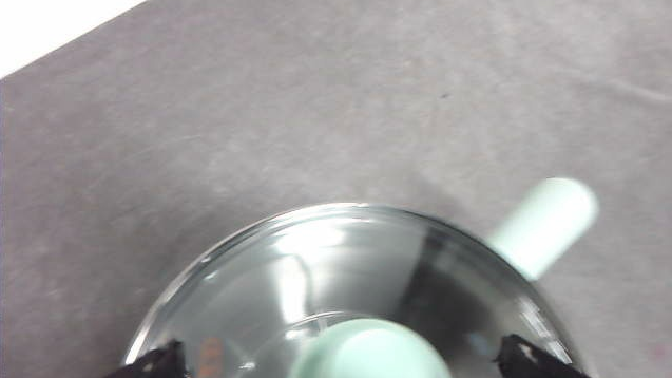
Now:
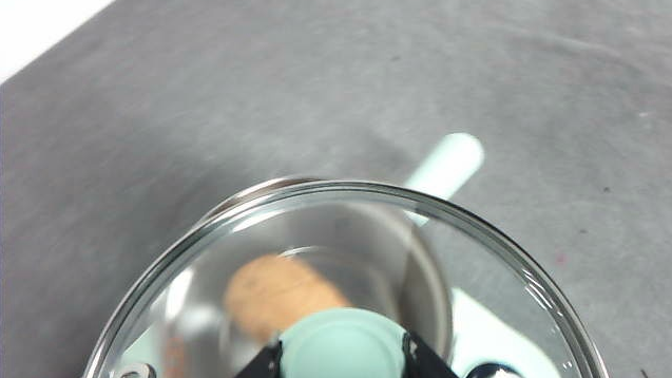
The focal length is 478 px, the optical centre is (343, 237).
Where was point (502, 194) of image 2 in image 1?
[577, 261]
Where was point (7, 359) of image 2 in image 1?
out of view
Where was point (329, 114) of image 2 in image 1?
[367, 151]
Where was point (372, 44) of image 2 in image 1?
[419, 79]
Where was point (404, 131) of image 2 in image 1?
[455, 177]
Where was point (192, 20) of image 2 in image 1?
[215, 37]
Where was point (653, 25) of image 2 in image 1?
out of view
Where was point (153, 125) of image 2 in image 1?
[156, 147]
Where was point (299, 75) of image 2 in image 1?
[333, 105]
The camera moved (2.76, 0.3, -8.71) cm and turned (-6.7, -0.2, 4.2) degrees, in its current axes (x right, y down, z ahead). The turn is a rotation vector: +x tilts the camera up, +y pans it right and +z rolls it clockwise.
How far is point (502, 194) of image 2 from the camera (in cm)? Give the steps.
Match in image 1: (577, 261)
Lens distortion: small
Without the rotation = (577, 261) rotated by (6.7, 0.2, -4.2) degrees = (579, 188)
Parallax in x = 579 - 502 = 77 px
Pixels from centre = 579 - 343 = 236 px
Depth = (focal length × move right - pixels from centre × move ahead) / parallax = (478 × 2.76 - 236 × (-8.71)) / 77 = (1319.28 - (-2055.56)) / 77 = 3374.84 / 77 = 43.8 cm
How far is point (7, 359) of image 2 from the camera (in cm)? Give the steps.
Match in image 1: out of view, so can't triangulate
Estimated depth ≈ 37.0 cm
